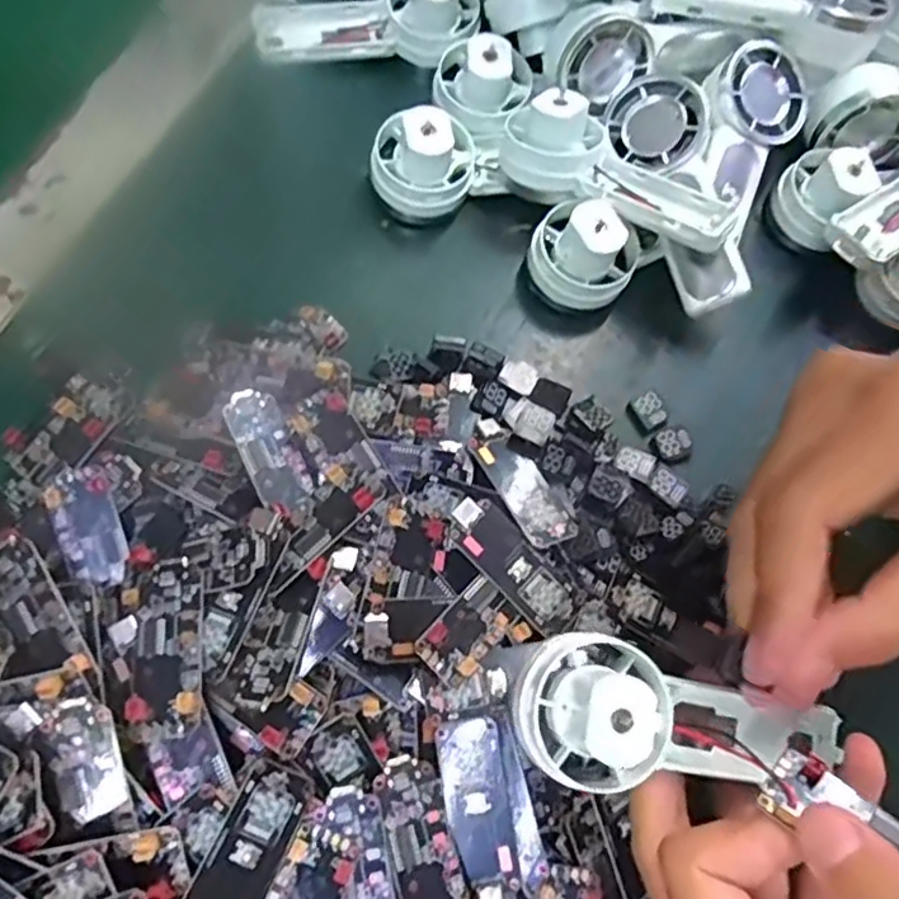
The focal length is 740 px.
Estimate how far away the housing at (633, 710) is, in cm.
20.0
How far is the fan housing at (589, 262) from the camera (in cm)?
27.9
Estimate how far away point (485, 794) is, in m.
0.22
